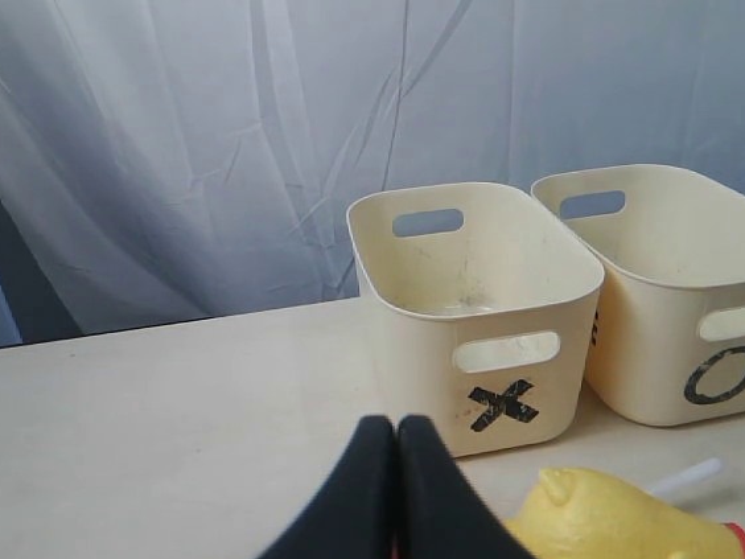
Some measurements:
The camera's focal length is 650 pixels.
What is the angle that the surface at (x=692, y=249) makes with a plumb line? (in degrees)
12

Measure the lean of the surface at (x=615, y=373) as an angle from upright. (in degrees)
5

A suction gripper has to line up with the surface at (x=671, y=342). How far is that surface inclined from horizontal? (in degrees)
86

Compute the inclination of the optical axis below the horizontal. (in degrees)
29

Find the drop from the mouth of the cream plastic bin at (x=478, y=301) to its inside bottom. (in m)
0.137

